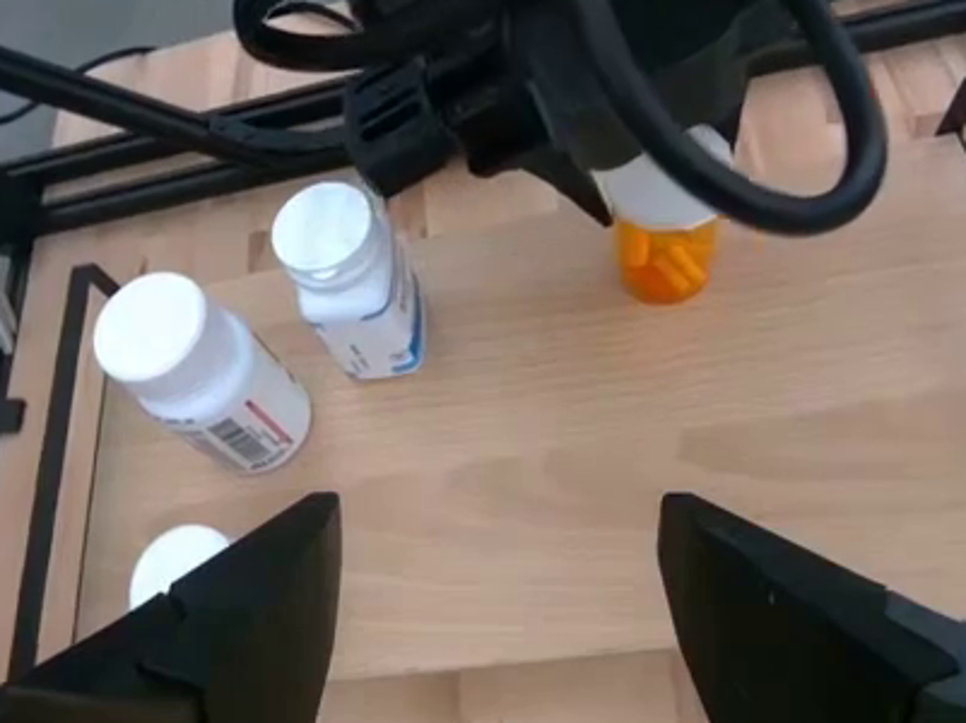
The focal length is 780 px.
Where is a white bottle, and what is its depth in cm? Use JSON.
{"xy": [177, 348], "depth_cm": 26.4}
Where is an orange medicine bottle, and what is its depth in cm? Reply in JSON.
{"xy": [663, 218], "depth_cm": 27.6}
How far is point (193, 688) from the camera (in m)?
0.06
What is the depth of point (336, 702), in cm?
44.4
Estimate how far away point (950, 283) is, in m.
0.31
